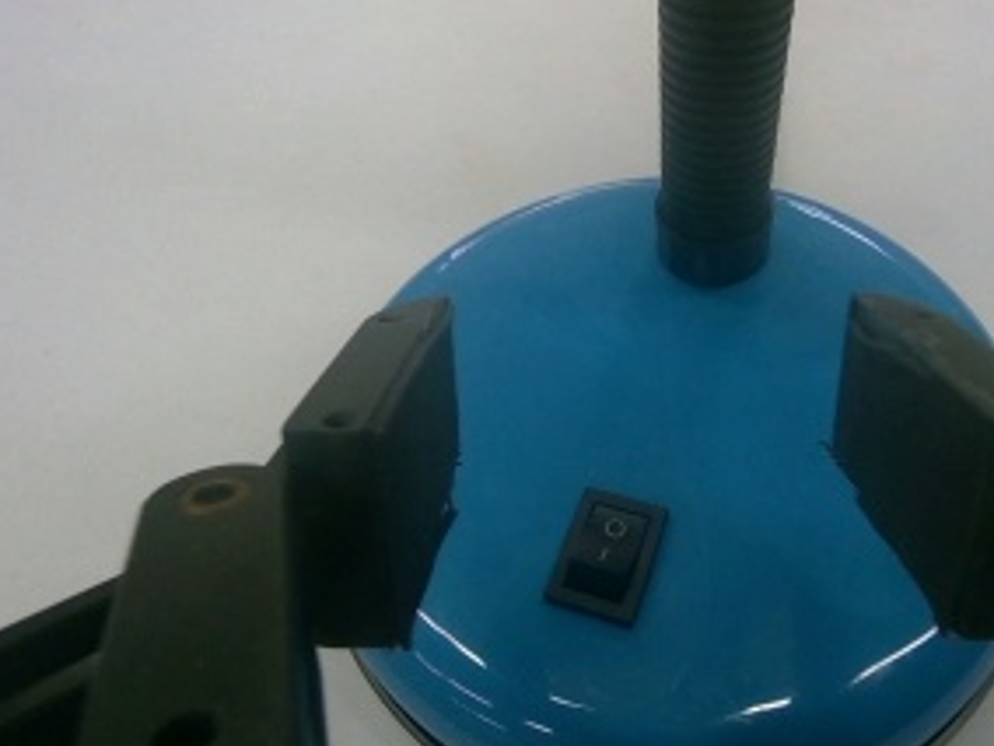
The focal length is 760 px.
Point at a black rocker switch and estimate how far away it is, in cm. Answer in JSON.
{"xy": [603, 569], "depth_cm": 12.2}
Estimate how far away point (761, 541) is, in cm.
12.6
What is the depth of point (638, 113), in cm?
23.7
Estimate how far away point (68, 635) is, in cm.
6.6
